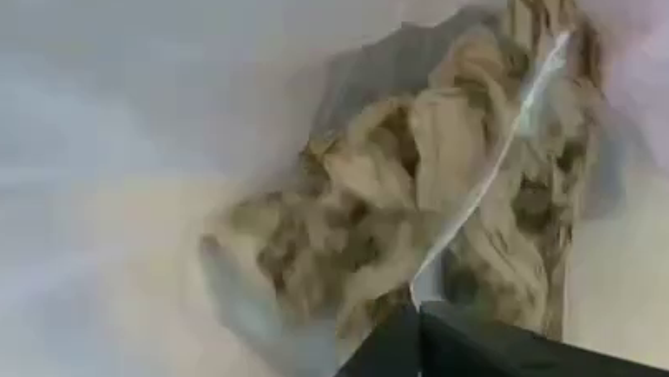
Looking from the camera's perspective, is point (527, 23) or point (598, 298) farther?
point (598, 298)

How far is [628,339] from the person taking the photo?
248mm

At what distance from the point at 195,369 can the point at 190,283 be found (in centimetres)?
4.1

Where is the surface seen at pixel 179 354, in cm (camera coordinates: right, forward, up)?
(-7.5, 25.7, -8.1)

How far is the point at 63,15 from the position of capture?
0.24 metres

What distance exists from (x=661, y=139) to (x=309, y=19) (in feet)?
0.53

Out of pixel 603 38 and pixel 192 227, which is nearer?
pixel 603 38

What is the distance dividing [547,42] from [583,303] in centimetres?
12.9

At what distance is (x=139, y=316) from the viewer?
10.39 inches

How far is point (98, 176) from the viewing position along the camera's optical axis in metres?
0.27

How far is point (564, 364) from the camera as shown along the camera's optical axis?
0.06m

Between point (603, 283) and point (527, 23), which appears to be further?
point (603, 283)

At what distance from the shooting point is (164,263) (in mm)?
265

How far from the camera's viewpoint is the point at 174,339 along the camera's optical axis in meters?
0.26

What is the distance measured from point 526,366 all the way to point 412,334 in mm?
28

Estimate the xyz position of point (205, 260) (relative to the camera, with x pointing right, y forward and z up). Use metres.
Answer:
(-0.062, 0.259, -0.035)

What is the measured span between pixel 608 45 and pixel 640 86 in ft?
0.08

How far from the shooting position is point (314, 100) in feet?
0.80

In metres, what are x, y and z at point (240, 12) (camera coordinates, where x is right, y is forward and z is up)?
(-0.040, 0.236, 0.074)

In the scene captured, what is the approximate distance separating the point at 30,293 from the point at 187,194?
9.9 centimetres

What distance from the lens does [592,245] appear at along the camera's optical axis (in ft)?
0.80
